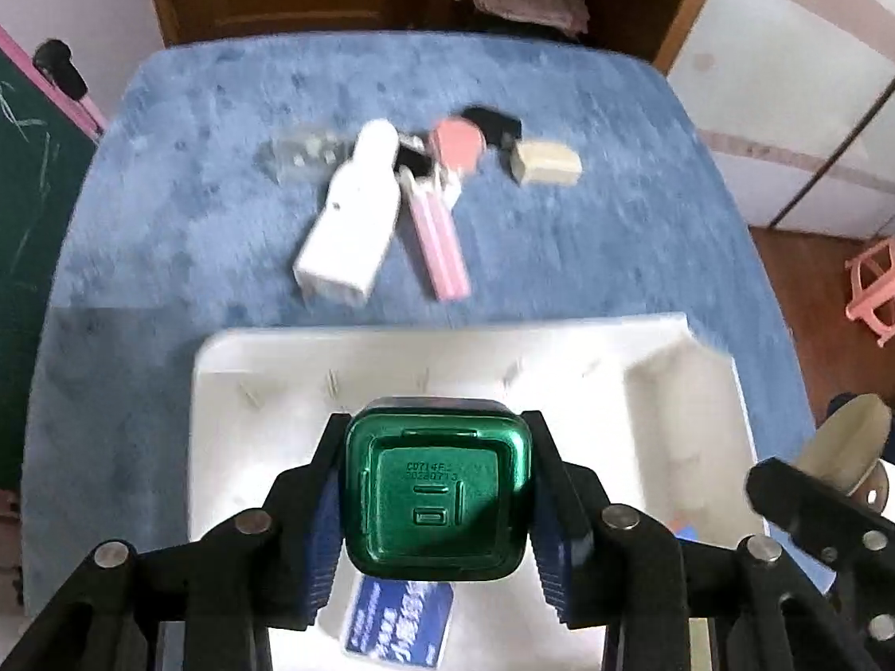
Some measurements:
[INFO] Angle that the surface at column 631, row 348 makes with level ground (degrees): 88
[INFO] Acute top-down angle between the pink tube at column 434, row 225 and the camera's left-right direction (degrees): 71
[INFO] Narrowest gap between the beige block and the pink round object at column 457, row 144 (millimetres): 30
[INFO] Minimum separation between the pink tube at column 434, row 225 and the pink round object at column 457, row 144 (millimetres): 29
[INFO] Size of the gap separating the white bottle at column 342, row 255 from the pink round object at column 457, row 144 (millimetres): 32
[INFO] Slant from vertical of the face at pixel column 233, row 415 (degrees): 4
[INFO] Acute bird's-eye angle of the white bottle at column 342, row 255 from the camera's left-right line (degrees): 78
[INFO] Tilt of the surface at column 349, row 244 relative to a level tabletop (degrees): 2
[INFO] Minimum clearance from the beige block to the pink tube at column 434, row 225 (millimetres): 89
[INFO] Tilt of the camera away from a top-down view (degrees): 24
